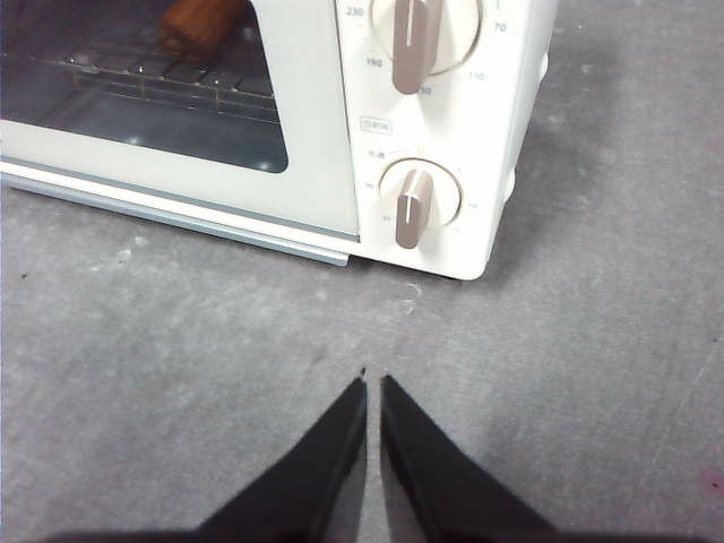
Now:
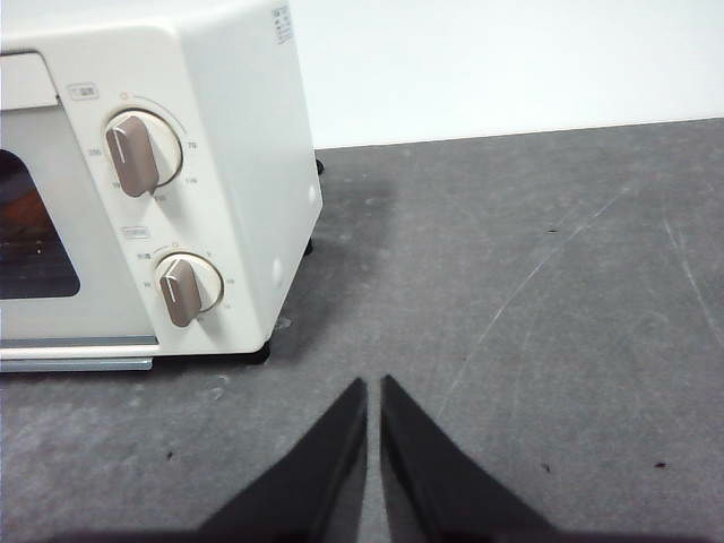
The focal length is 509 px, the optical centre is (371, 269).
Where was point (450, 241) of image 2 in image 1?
[698, 155]
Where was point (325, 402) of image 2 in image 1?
[535, 353]
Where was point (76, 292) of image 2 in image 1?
[281, 170]
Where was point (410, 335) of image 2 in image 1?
[642, 286]
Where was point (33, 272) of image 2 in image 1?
[236, 137]
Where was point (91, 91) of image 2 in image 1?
out of view
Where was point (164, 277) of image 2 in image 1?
[405, 195]
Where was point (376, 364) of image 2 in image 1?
[597, 317]
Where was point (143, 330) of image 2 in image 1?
[346, 226]
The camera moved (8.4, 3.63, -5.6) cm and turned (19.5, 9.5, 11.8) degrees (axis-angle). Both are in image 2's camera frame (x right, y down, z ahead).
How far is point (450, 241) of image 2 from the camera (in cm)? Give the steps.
Same point in image 1: (698, 155)
Lens distortion: small
Without the rotation = (698, 155) rotated by (-19.5, -9.5, -11.8) degrees = (572, 282)
Disparity in x = 572 - 450 = 122 px
Pixels from centre = 572 - 371 = 201 px
Depth = (focal length * move right - pixels from centre * move ahead) / disparity = (509 * 8.4 - 201 * (-5.6)) / 122 = (4275.6 - (-1125.6)) / 122 = 5401.2 / 122 = 44.3 cm
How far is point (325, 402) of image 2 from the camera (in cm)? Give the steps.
Same point in image 1: (535, 353)
Lens distortion: small
Without the rotation = (535, 353) rotated by (-19.5, -9.5, -11.8) degrees = (491, 509)
Disparity in x = 491 - 325 = 166 px
Pixels from centre = 491 - 371 = 120 px
Depth = (focal length * move right - pixels from centre * move ahead) / disparity = (509 * 8.4 - 120 * (-5.6)) / 166 = (4275.6 - (-672)) / 166 = 4947.6 / 166 = 29.8 cm
